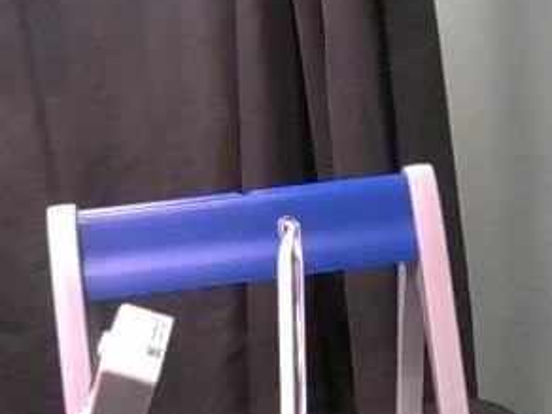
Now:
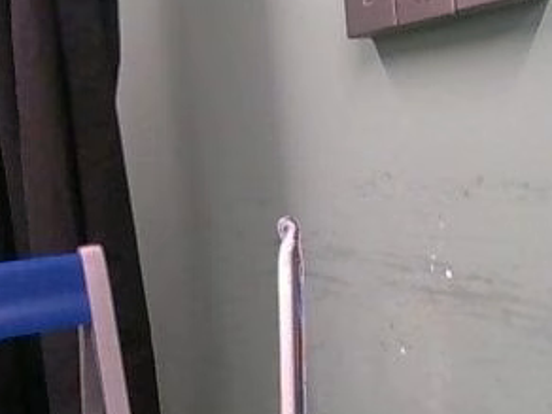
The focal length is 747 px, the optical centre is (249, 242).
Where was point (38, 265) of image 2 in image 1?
[356, 187]
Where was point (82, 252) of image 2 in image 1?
[408, 172]
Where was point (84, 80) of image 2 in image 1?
out of view
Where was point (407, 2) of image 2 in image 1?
out of view
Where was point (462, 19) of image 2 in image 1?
out of view
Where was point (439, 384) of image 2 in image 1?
out of view
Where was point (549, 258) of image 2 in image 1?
out of view
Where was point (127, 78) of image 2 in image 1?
out of view
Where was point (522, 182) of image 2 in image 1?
out of view
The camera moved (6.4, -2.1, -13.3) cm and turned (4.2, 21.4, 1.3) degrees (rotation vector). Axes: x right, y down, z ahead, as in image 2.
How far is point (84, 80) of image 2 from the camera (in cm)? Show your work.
In image 1: out of view, so can't triangulate
Depth ≈ 104.2 cm
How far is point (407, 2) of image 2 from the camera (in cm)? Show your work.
In image 1: out of view, so can't triangulate
Depth ≈ 82.7 cm
